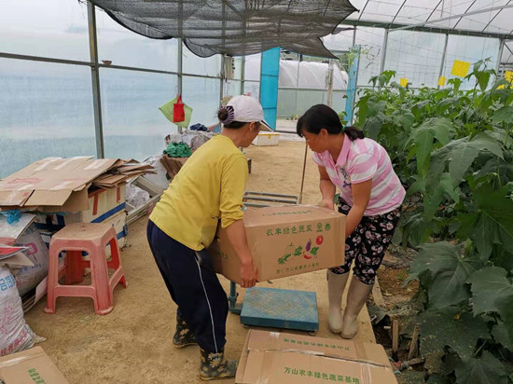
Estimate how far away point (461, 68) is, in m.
2.906
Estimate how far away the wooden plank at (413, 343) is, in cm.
229.1
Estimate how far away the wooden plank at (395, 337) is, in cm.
243.9
